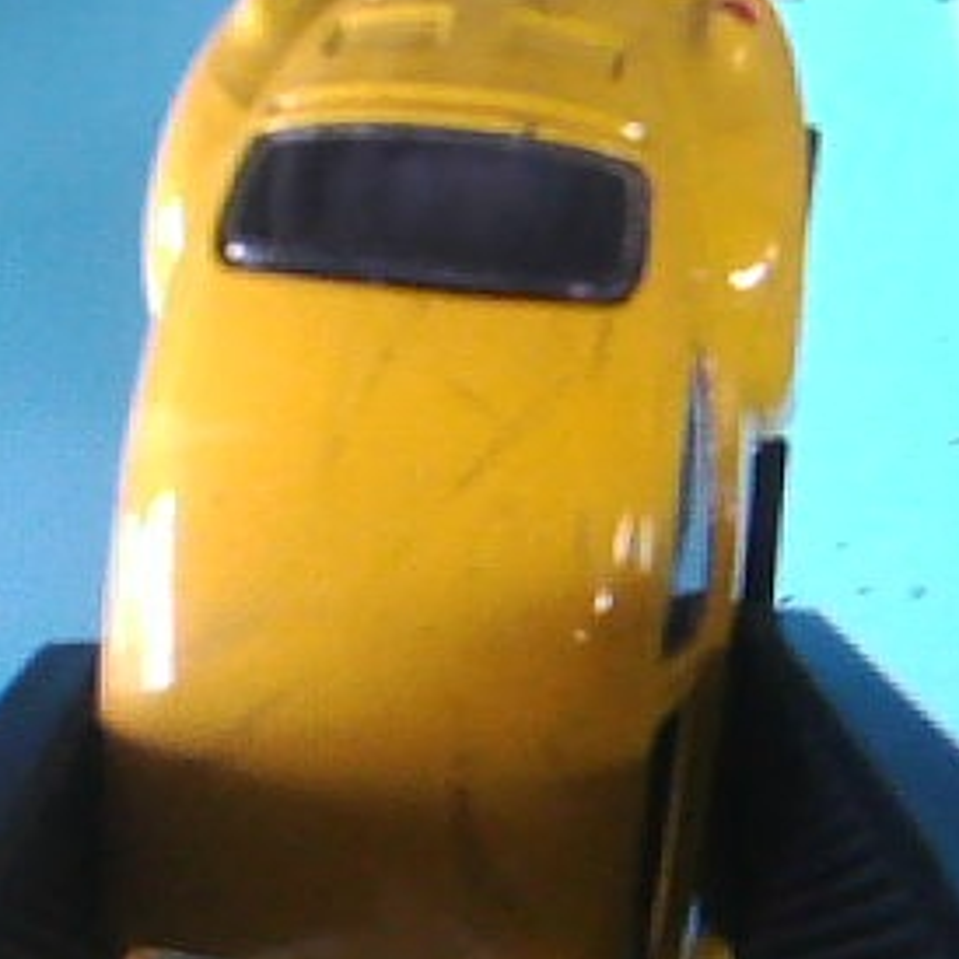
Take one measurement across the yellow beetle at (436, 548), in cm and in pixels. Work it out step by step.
Real span ≈ 3.8 cm
Opposite edges: (116, 519), (740, 577)
Span in pixels = sqrt((740 - 116)^2 + (577 - 519)^2) = 627 px
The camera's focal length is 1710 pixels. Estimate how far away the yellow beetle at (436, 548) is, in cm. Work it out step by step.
Distance from the camera = focal length * real span / span in pixels = 1710 * 3.8 / 627 = 10.4 cm
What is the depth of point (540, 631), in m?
0.094
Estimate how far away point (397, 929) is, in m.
0.096
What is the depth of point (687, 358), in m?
0.098
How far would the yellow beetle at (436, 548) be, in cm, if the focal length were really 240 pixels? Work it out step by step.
Distance from the camera = focal length * real span / span in pixels = 240 * 3.8 / 627 = 1.5 cm
